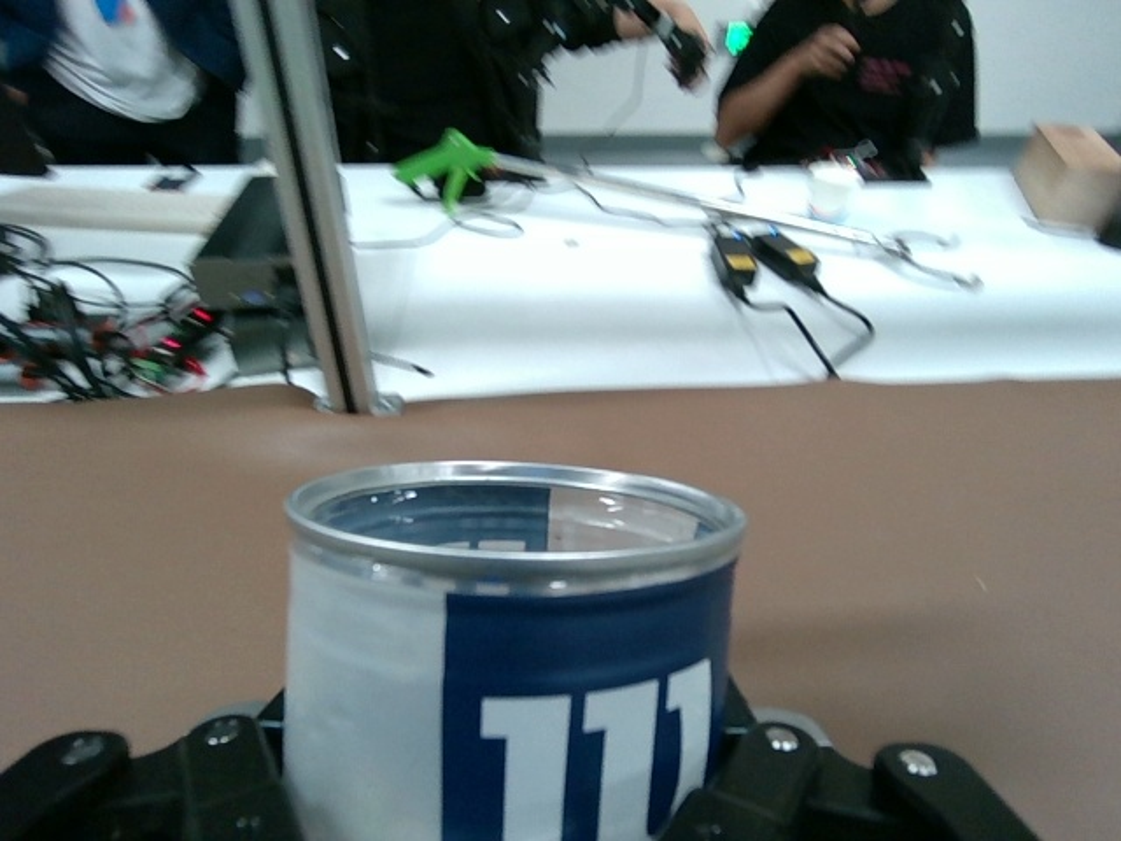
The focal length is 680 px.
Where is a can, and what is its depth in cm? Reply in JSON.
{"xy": [508, 626], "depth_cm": 9.6}
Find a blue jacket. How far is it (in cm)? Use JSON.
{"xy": [28, 44], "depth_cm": 126.9}
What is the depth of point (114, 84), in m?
1.35
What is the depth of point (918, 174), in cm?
123.0
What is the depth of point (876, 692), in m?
0.44
